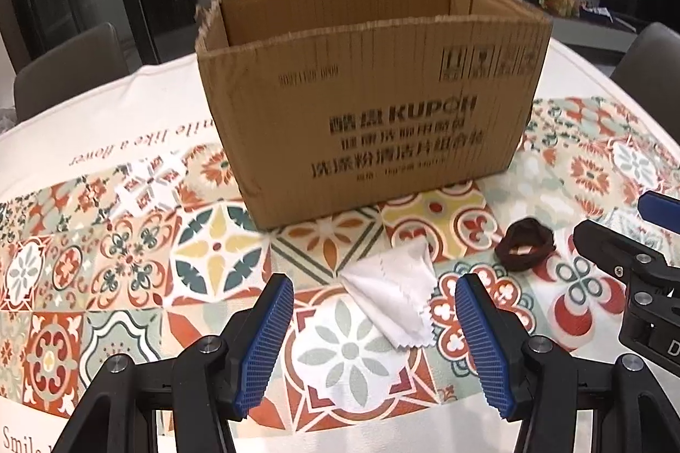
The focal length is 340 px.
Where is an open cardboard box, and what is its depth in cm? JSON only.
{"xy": [373, 108], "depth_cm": 19.9}
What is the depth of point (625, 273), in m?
0.11
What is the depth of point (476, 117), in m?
0.23
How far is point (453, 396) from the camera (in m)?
0.17
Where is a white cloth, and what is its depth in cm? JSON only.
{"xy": [392, 297], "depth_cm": 19.8}
